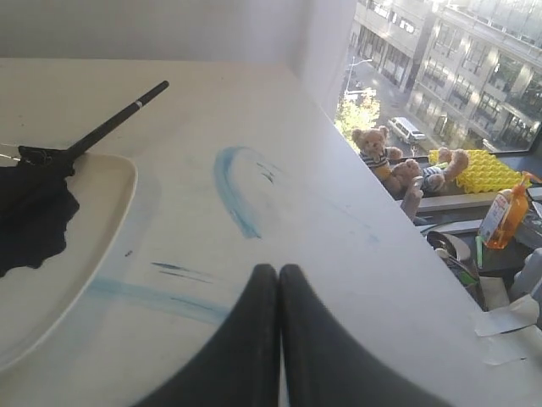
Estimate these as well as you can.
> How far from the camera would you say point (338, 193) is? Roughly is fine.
43 centimetres
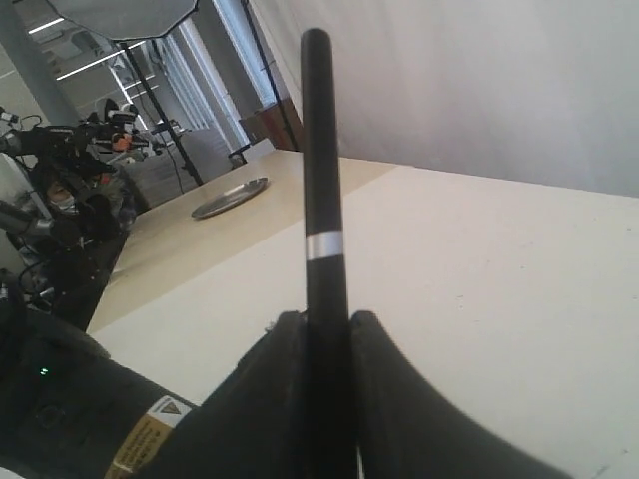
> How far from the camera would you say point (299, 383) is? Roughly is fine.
9 centimetres
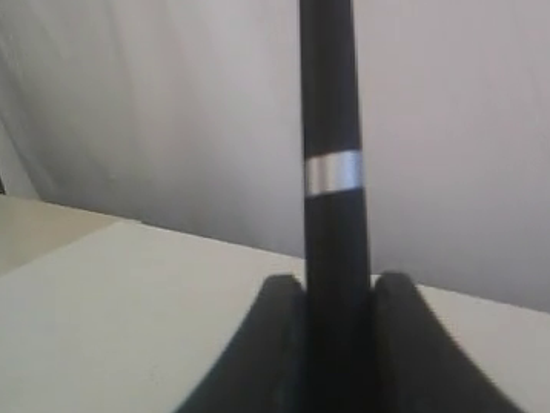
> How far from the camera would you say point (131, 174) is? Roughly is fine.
144 centimetres
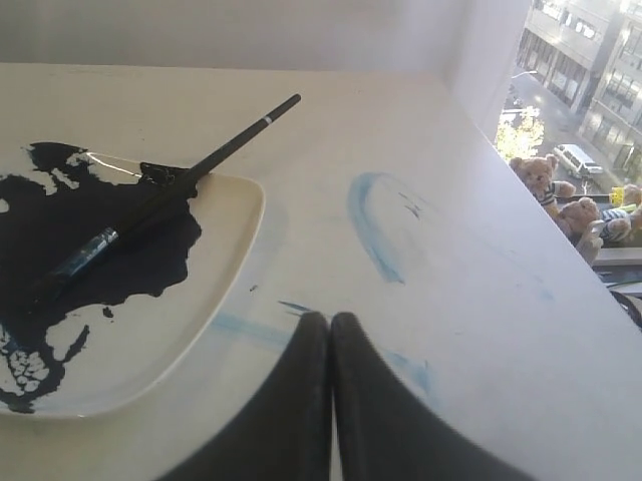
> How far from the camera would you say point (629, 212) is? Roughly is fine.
148 centimetres
